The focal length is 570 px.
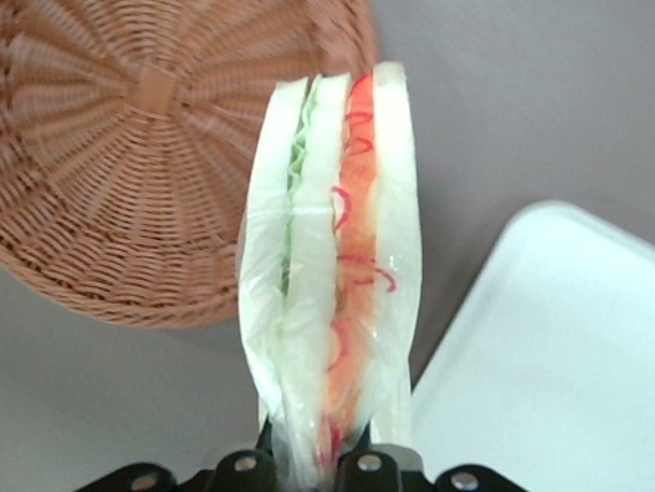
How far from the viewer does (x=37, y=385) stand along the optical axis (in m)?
0.464

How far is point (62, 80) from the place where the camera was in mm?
388

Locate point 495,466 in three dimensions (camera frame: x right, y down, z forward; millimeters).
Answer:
(124, 162, 414)

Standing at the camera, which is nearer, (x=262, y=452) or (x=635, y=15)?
(x=262, y=452)

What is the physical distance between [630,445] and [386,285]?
0.344m

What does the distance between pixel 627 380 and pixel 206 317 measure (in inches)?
11.36

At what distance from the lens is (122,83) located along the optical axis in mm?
381

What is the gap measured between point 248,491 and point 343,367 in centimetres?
3.9

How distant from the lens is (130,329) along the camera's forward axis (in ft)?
1.440

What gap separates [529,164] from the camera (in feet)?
1.192

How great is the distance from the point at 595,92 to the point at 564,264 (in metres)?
0.113

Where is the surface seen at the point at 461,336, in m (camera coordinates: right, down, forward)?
(0.094, 0.063, 0.395)

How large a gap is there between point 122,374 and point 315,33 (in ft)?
0.954

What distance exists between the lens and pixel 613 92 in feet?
1.132

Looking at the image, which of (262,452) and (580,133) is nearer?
(262,452)

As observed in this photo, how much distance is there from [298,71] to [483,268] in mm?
178

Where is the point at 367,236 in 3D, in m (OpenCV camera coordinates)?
(0.011, -0.003, 0.151)

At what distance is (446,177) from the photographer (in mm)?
374

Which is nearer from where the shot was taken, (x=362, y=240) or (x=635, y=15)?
(x=362, y=240)

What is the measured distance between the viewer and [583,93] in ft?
1.141

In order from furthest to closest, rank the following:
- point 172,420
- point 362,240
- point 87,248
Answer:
point 172,420
point 87,248
point 362,240

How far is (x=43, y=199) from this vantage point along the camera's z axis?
40.8 centimetres

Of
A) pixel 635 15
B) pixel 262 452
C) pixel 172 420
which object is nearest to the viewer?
pixel 262 452
